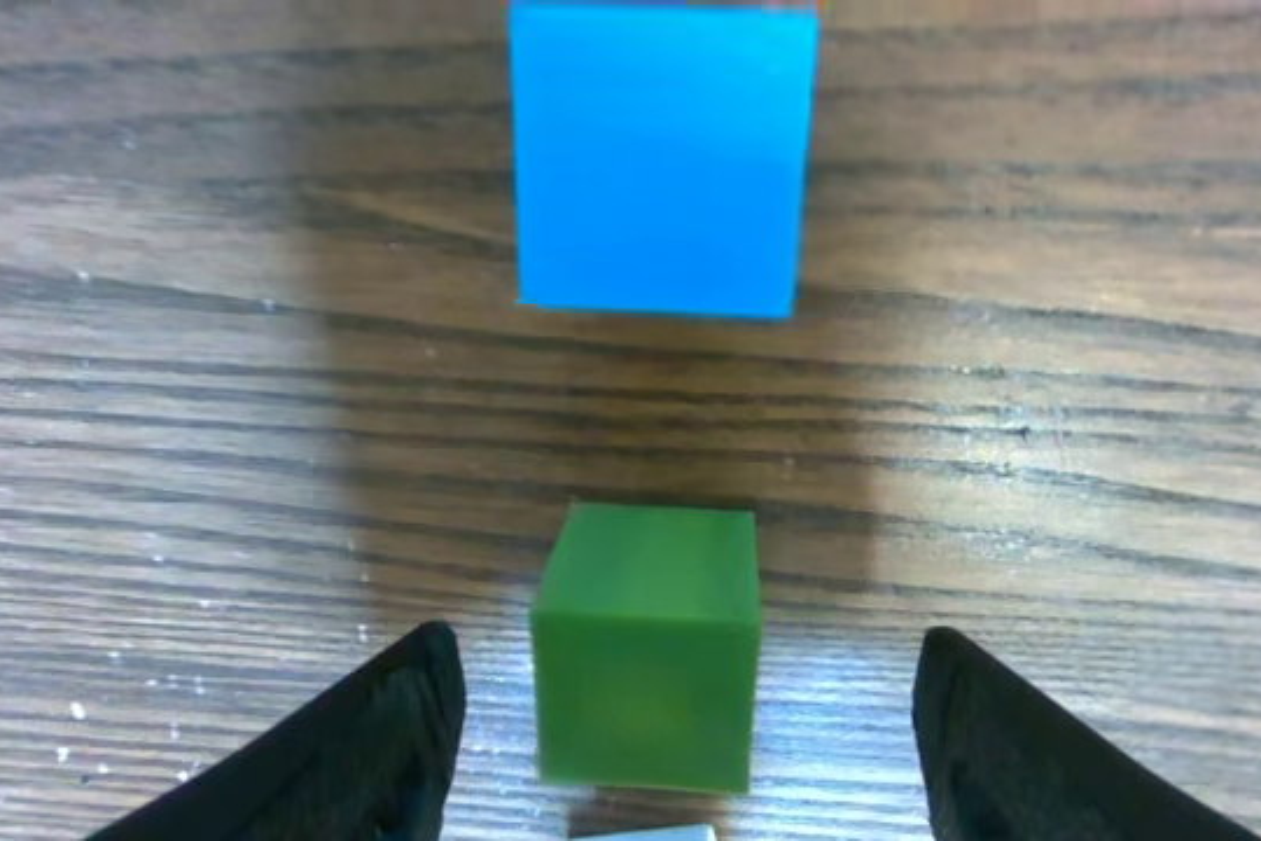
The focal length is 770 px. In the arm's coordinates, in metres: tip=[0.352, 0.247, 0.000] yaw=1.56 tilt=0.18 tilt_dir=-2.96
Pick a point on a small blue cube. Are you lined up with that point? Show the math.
Small blue cube: at (664, 89)
Spot straight below the gripper: (685, 663)
Error right in the image ≈ -0.003 m
Error up in the image ≈ 0.067 m
Image right, in the arm's axes = (cos(yaw), sin(yaw)) = (cos(1.56), sin(1.56)) = (0.011, 1.000)
Image up, in the arm's axes = (-sin(yaw), cos(yaw)) = (-1.000, 0.011)
Move = error right × image right + error up × image up = -0.003 × (0.011, 1.000) + 0.067 × (-1.000, 0.011) = (-0.067, -0.002) m
Target = tip + move = (0.352, 0.247) + (-0.067, -0.002) = (0.285, 0.245) m
Distance to move = √((-0.067)² + (-0.002)²) = 0.067 m
Lined up (within 0.02 m)? 0.067 ≥ 0.02, so no
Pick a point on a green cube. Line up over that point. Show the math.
Green cube: at (648, 615)
Spot straight below the gripper: (685, 663)
Error right in the image ≈ -0.004 m
Error up in the image ≈ 0.014 m
Image right, in the arm's axes = (cos(yaw), sin(yaw)) = (cos(1.56), sin(1.56)) = (0.011, 1.000)
Image up, in the arm's axes = (-sin(yaw), cos(yaw)) = (-1.000, 0.011)
Move = error right × image right + error up × image up = -0.004 × (0.011, 1.000) + 0.014 × (-1.000, 0.011) = (-0.014, -0.004) m
Target = tip + move = (0.352, 0.247) + (-0.014, -0.004) = (0.338, 0.243) m
Distance to move = √((-0.014)² + (-0.004)²) = 0.015 m
Lined up before moving (within 0.02 m)? 0.015 < 0.02, so yes
